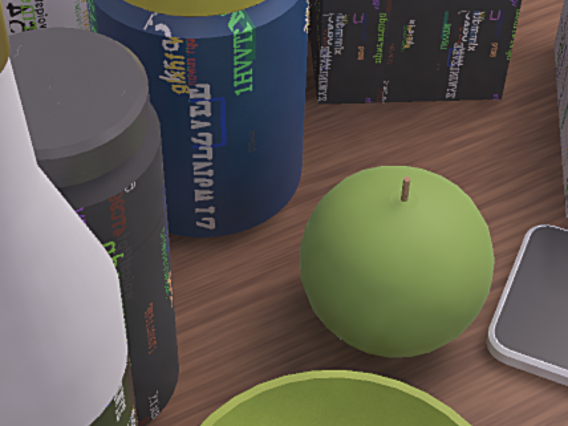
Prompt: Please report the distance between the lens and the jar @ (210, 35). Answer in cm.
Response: approximately 39.3 cm

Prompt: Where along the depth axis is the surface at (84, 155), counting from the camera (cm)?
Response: approximately 30.7 cm

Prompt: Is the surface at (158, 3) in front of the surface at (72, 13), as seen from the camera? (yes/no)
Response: yes

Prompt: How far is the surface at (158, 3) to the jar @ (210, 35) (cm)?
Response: approximately 2.1 cm

